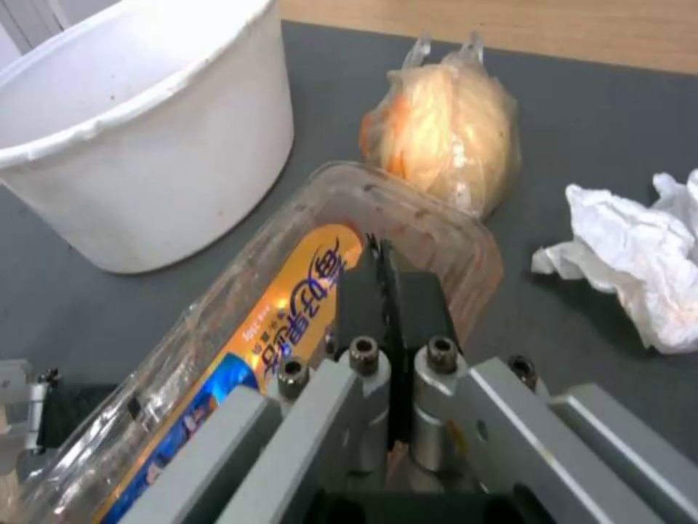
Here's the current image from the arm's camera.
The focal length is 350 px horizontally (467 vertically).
Input: What's the depth of the surface at column 380, row 220 in this frame?
Output: roughly 18.0 centimeters
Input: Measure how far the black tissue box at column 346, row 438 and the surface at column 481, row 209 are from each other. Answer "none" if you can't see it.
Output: none
Input: How far off is the surface at column 538, row 271 from whoever took this picture?
Output: roughly 17.8 centimeters
Input: Find the knotted bag. Give the pixel, then the depth in centimetres. Answer "none" if you can't see it.
Output: column 444, row 132, 18.6 centimeters
